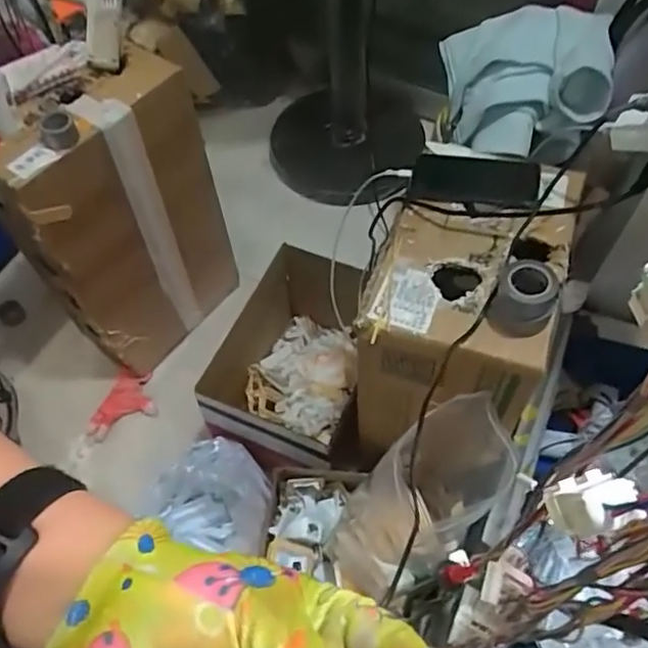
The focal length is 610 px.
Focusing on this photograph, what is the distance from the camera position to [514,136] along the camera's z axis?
37.63 inches

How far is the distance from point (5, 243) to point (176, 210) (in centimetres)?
53.6

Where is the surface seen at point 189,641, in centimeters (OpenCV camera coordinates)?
(-4.6, 10.8, 20.5)

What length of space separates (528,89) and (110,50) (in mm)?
669

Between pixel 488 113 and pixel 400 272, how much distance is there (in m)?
0.37

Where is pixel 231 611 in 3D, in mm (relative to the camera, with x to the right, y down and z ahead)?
(-32, 98, 206)

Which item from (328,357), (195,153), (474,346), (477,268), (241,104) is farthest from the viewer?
(241,104)

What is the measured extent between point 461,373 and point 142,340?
72.3 cm

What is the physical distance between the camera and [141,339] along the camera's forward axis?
1206 millimetres

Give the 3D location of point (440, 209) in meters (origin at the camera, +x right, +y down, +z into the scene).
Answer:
(0.152, -0.151, 0.801)

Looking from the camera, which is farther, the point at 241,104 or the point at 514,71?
the point at 241,104

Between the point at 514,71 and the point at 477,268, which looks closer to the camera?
the point at 477,268

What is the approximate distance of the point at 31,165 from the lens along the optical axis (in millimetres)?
862

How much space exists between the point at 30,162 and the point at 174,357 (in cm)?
56.6

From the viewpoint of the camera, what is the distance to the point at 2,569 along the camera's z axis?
225 mm

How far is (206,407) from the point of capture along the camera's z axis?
1052mm

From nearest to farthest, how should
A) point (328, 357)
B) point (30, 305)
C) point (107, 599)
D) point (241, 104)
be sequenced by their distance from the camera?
1. point (107, 599)
2. point (328, 357)
3. point (30, 305)
4. point (241, 104)

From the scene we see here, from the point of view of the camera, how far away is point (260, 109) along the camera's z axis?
1.84m

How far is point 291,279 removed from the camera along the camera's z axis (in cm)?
126.9

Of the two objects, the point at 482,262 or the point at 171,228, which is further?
the point at 171,228

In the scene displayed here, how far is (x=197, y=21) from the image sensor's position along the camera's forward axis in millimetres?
1679

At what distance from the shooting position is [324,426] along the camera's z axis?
1196 mm

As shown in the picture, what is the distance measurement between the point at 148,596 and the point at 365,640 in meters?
0.08
